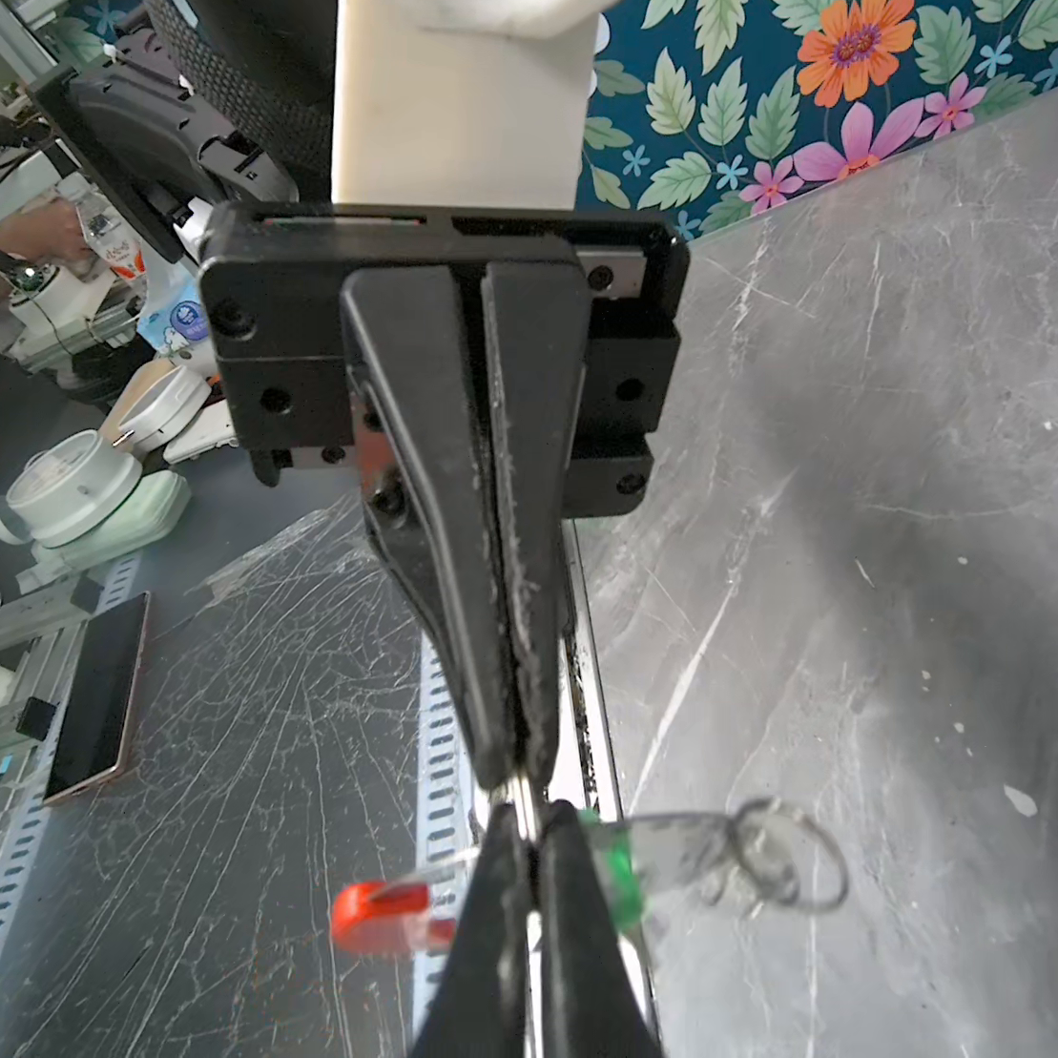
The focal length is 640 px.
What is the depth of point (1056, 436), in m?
0.388
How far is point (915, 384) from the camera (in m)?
0.446
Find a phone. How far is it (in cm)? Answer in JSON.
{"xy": [101, 696], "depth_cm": 55.5}
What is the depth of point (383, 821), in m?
0.404
